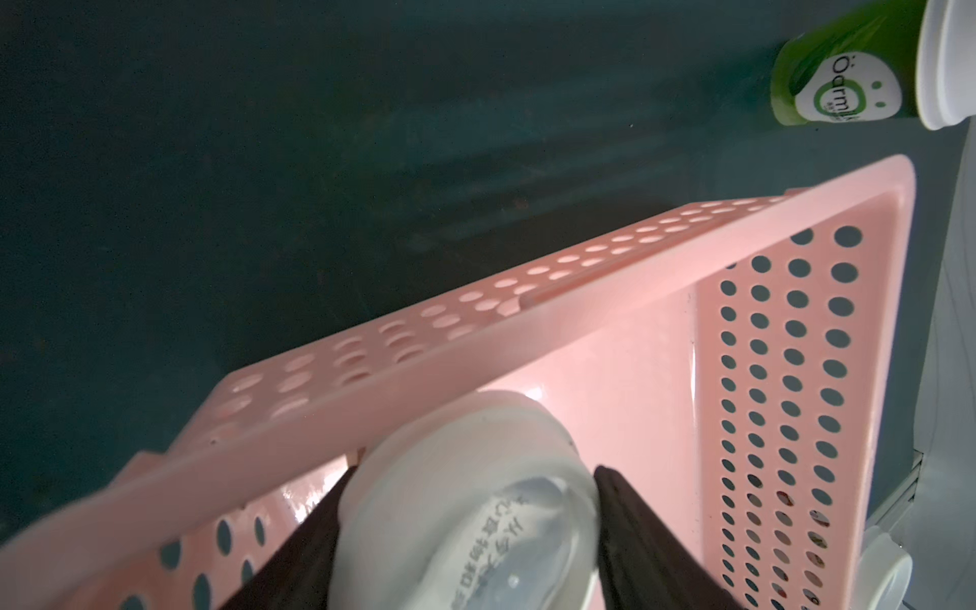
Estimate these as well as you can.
To grasp the pink basket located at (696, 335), the jaws have to slide right.
To be level with the pink basket, the gripper must still advance 0.11 m.
